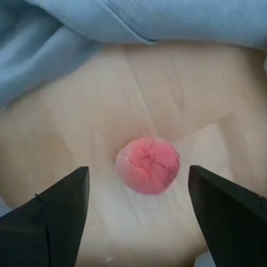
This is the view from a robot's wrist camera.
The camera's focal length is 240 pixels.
Width across the pink berry at column 148, row 164, please. Don't use digits. Twenty-seven millimetres.
At what distance from the camera does the pink berry at column 148, row 164 appear? Don't use digits. One hundred nine millimetres.
